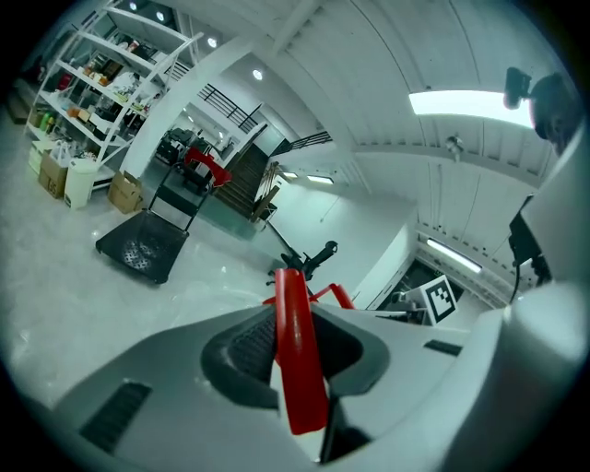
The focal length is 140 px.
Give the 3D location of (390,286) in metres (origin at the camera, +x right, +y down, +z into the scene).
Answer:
(2.907, 1.534, 3.588)

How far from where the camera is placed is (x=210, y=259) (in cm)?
164.4

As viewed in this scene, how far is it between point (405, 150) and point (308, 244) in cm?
280.8

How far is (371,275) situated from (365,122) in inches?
100.54

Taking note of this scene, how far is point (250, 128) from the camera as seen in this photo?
5.825 metres

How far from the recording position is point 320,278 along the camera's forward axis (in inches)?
113.11

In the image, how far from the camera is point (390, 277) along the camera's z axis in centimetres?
295.6

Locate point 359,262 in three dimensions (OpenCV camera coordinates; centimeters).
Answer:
(124.3, 50.5, 246.4)

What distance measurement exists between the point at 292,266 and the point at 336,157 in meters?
2.294

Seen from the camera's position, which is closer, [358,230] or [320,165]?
[358,230]

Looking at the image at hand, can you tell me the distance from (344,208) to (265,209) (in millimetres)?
2265

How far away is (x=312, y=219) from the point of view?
387.7cm

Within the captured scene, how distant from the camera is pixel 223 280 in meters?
1.496

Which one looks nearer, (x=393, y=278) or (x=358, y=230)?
(x=358, y=230)

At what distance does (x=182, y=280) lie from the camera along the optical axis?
103.7cm

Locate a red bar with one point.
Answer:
(298, 350)

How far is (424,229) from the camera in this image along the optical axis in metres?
2.390

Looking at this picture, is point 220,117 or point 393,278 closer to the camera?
point 393,278
